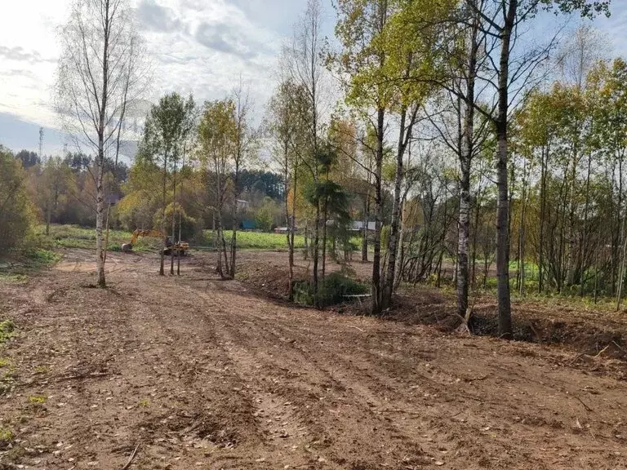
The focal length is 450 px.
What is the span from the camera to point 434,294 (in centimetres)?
1629

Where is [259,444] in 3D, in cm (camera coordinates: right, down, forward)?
(-56, 218, 471)

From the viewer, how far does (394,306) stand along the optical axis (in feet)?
49.0

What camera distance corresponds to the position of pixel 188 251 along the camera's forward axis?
4560 centimetres

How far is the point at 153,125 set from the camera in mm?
26835

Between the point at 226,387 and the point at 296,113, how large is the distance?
600 inches

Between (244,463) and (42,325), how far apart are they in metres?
8.20

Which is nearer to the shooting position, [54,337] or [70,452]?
[70,452]

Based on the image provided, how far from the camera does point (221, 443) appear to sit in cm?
475

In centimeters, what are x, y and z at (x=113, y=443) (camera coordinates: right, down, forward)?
(-204, 214, 470)

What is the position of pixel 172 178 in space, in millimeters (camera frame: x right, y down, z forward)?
(-8839, -3574, 28655)

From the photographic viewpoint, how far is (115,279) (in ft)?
75.7

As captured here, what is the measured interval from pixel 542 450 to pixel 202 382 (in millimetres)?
4572

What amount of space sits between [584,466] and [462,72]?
913 cm

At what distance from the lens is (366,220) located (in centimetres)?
2578

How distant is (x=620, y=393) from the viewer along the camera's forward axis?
582 centimetres

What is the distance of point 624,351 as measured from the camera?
27.0 ft

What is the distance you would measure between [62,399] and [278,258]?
120 feet

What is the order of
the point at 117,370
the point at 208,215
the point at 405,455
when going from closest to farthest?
1. the point at 405,455
2. the point at 117,370
3. the point at 208,215

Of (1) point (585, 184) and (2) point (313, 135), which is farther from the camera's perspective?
(1) point (585, 184)

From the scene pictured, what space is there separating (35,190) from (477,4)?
51038mm

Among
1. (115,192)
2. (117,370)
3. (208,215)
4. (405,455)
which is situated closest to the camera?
(405,455)

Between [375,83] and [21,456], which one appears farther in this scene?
[375,83]
